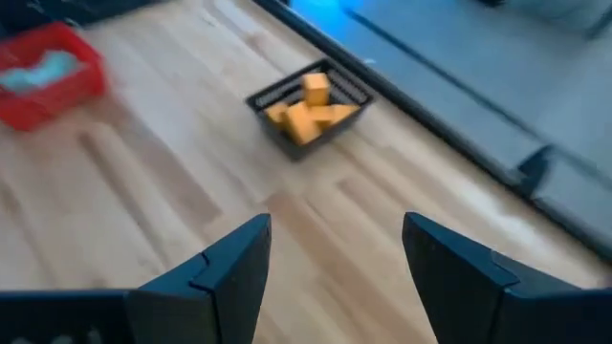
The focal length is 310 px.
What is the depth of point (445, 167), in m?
0.467
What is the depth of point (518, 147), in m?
1.713
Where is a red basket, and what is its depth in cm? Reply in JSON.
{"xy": [29, 109], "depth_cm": 40.9}
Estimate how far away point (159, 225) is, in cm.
37.7
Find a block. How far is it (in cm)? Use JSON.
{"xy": [316, 82], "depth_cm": 44.3}
